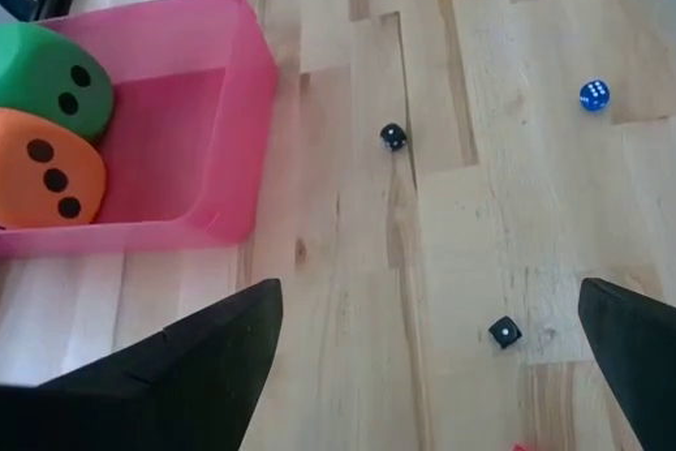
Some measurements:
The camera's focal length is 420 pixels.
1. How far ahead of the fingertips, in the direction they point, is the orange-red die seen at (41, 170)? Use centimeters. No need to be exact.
Roughly 19 cm
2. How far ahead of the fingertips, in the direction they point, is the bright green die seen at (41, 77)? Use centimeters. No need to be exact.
Roughly 24 cm
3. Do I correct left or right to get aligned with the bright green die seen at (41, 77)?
Left
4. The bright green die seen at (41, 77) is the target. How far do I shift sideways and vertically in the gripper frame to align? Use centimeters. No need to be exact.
Left 28 cm, up 5 cm
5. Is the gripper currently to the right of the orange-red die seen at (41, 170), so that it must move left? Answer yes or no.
Yes
